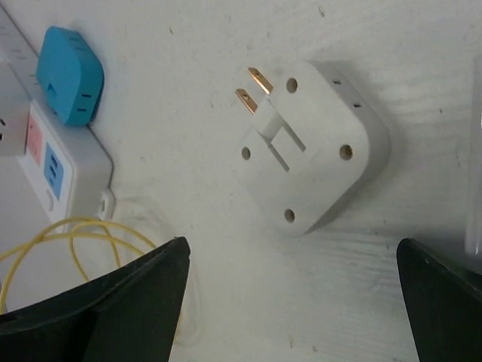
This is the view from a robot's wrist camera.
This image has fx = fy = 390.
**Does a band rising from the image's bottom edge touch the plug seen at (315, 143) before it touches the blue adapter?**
yes

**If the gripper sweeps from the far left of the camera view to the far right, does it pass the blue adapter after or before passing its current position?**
before

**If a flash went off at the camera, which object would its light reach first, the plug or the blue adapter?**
the plug

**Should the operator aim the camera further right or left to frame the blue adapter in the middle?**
left

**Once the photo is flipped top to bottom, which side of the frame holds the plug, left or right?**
right

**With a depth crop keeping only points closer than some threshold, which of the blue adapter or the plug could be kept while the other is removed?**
the plug

